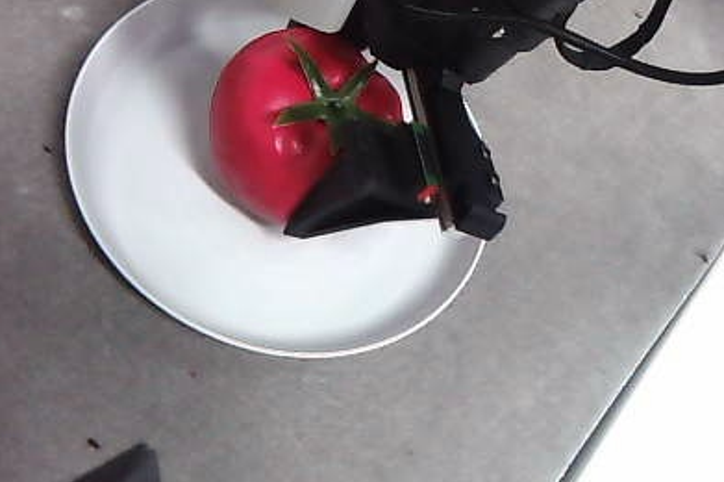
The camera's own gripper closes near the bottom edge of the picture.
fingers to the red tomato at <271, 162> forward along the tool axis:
21.9cm
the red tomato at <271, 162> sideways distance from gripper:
Left by 7.4cm
